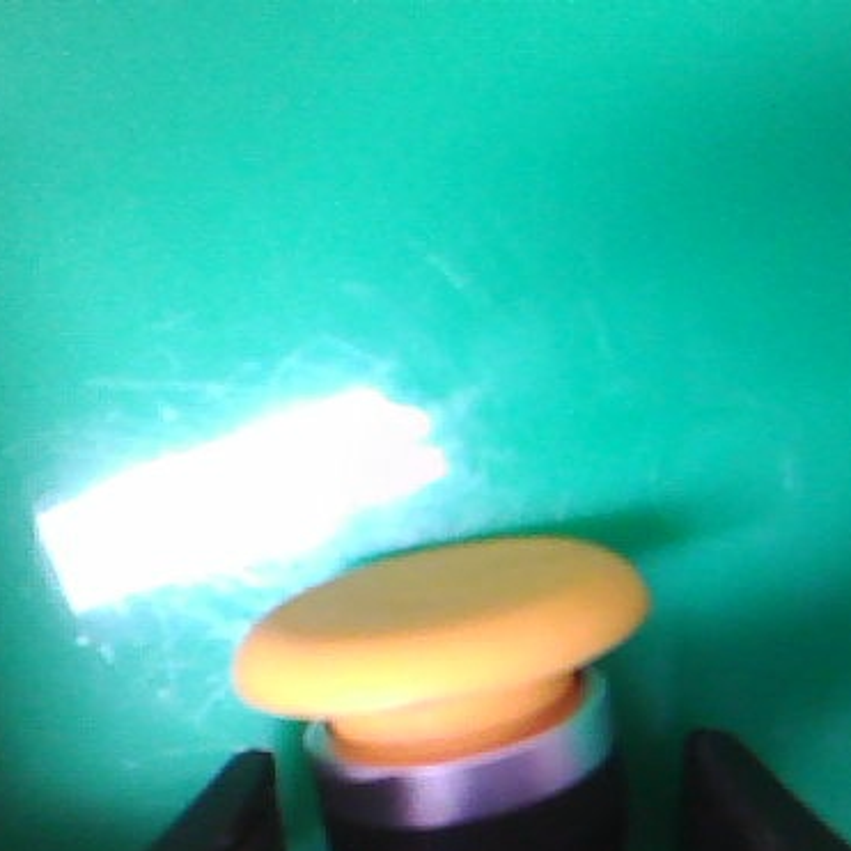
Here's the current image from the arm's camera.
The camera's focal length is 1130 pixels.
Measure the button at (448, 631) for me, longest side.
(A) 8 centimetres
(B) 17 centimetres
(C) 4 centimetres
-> (C) 4 centimetres
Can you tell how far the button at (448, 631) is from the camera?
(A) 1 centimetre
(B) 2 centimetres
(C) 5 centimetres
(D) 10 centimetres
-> (D) 10 centimetres
